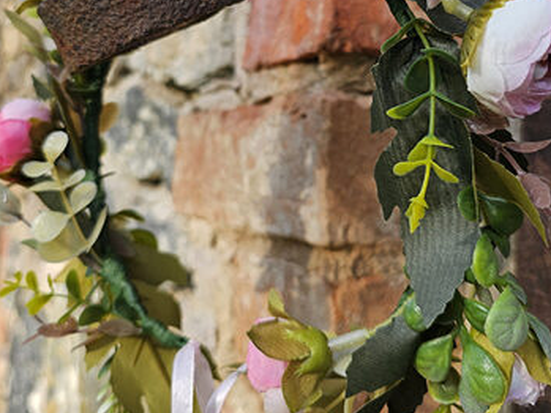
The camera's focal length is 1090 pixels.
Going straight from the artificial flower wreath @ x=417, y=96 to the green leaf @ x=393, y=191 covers 3.1 centimetres.
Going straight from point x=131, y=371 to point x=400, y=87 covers 18.7 centimetres.
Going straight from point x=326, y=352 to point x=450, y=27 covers 11.7 centimetres.
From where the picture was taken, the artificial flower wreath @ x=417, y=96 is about 33.9 centimetres away.
